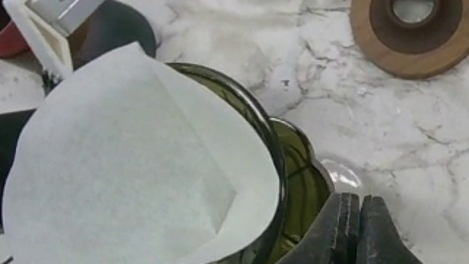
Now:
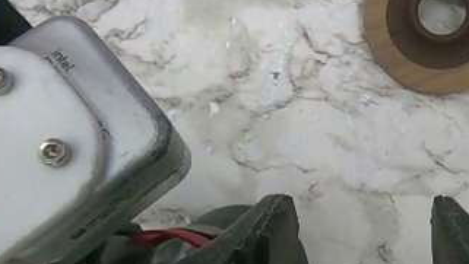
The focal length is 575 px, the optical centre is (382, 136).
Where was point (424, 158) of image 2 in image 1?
[417, 134]
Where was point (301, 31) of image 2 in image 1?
[304, 44]
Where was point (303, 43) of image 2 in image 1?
[306, 53]
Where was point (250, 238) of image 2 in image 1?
on the gripper
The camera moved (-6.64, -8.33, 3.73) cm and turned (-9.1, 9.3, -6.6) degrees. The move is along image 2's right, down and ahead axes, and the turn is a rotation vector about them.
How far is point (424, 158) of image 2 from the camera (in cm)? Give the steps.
In image 1: (417, 134)
Lens distortion: small
Corrected for the turn = (417, 134) rotated by (9.1, -9.3, 6.6) degrees = (329, 40)
Disparity in y = 40 − 158 = -118 px
Pixels from centre = 40 − 136 = -96 px
Depth = (focal length × move down − pixels from centre × move ahead) ÷ disparity = (575 × (-8.33) − (-96) × 3.73) ÷ (-118) = (-4789.75 − (-358.08)) ÷ (-118) = -4431.67 ÷ (-118) = 37.6 cm
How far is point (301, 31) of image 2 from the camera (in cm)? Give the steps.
In image 1: (304, 44)
Lens distortion: small
Corrected for the turn = (304, 44) rotated by (9.1, -9.3, 6.6) degrees = (218, -73)
Disparity in y = -73 − 31 = -104 px
Pixels from centre = -73 − 136 = -209 px
Depth = (focal length × move down − pixels from centre × move ahead) ÷ disparity = (575 × (-8.33) − (-209) × 3.73) ÷ (-104) = (-4789.75 − (-779.57)) ÷ (-104) = -4010.18 ÷ (-104) = 38.6 cm
